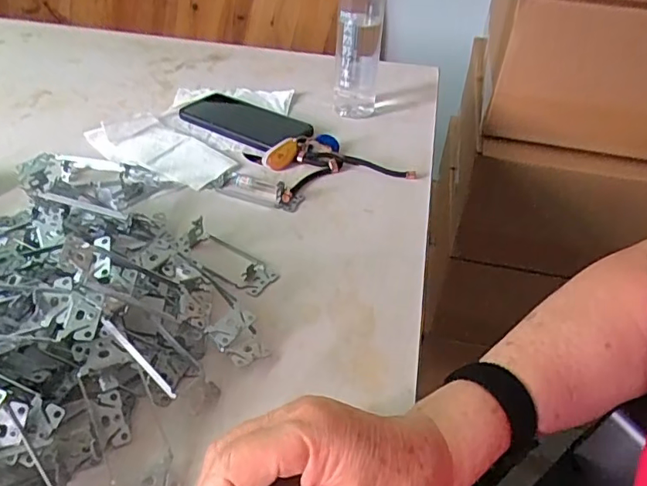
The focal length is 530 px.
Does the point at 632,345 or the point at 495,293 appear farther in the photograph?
the point at 495,293

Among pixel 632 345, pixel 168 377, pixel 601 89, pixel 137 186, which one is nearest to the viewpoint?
pixel 632 345

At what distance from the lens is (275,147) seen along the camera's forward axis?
0.60m

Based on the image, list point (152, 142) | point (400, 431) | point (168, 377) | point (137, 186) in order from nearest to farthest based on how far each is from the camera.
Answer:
point (400, 431) < point (168, 377) < point (137, 186) < point (152, 142)

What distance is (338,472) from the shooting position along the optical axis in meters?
0.26

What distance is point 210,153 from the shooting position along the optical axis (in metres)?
0.60

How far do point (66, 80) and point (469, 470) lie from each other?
28.04 inches

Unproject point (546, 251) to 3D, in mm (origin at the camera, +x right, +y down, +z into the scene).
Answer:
(372, 15, 881)

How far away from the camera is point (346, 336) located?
0.41 metres

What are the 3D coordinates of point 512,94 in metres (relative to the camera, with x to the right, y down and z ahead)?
(0.275, -0.216, 0.772)

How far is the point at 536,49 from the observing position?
0.69 meters

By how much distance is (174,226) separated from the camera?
49.1 centimetres

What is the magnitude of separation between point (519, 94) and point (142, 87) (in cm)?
53.2

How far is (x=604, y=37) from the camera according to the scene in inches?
26.48

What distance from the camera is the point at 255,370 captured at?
37.5 cm

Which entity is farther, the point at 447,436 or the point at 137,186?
the point at 137,186

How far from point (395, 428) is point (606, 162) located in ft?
2.13

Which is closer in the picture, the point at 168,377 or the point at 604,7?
the point at 168,377

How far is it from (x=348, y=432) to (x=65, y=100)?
0.62 metres

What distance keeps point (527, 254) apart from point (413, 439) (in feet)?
2.26

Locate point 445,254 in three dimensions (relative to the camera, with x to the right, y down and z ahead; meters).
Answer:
(0.212, 0.019, 0.921)

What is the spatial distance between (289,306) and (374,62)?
1.401ft

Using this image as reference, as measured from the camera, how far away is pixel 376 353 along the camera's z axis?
15.68 inches
